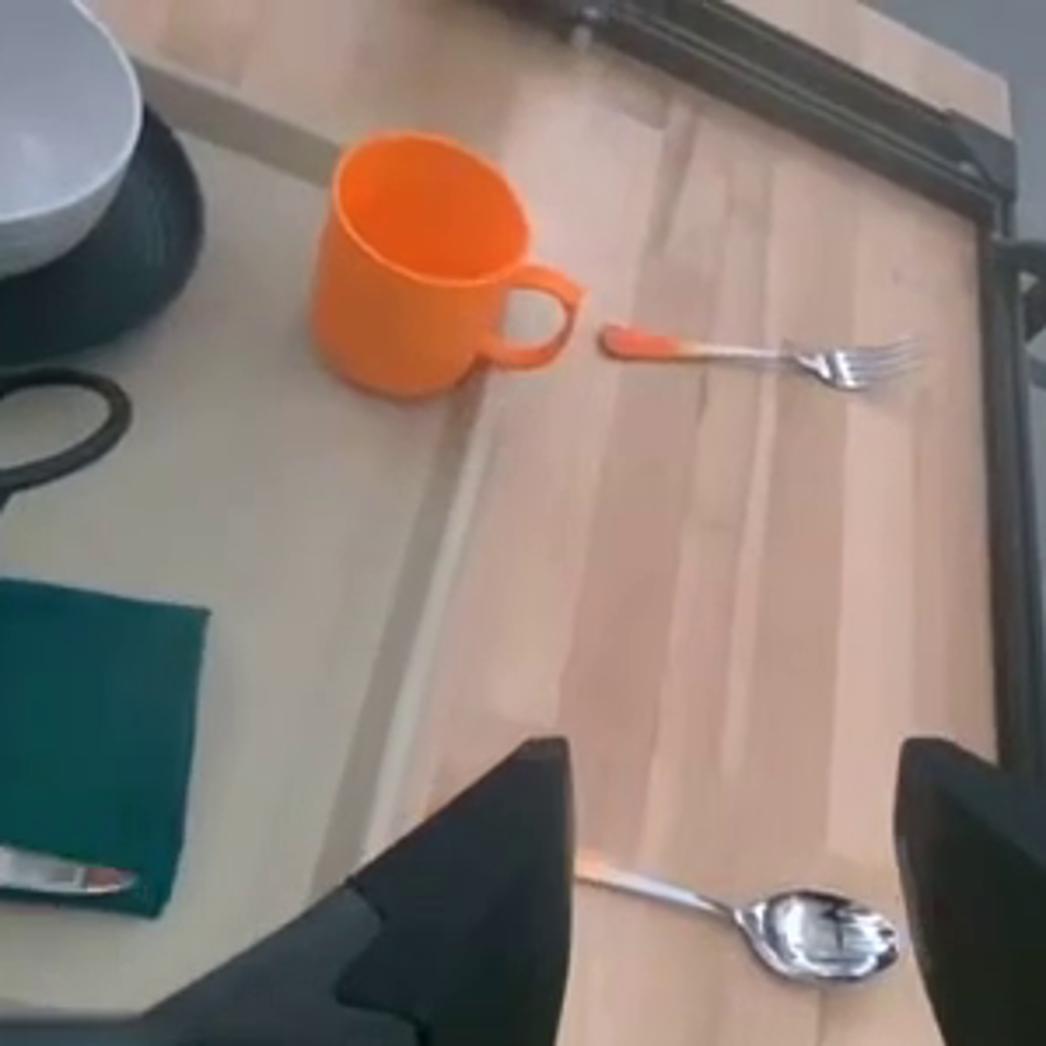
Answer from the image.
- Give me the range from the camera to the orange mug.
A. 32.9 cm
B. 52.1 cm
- B. 52.1 cm
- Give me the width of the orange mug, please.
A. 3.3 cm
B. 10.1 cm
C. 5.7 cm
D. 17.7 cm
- B. 10.1 cm
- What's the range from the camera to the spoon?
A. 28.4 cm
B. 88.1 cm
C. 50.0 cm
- C. 50.0 cm
